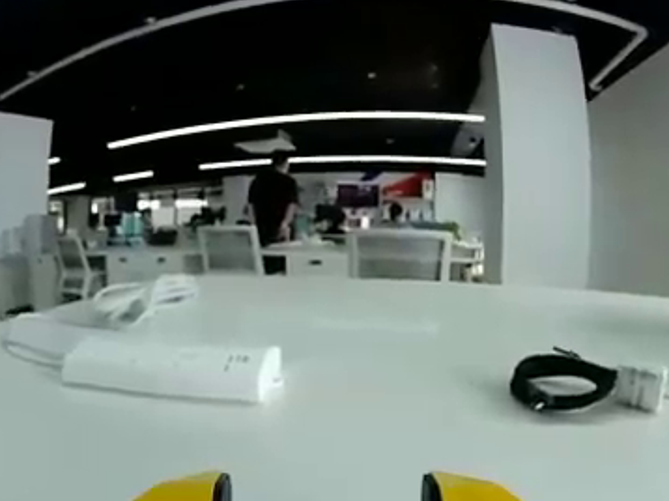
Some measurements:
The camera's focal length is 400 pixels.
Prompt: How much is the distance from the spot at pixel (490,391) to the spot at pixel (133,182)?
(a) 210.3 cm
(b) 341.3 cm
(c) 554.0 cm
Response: c

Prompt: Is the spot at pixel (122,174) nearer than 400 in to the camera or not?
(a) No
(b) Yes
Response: b

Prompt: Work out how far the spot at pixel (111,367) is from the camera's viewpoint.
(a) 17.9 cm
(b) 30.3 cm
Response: b

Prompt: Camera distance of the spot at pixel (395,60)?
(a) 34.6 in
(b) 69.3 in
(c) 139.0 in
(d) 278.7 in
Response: c

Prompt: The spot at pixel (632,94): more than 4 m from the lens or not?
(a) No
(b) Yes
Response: a

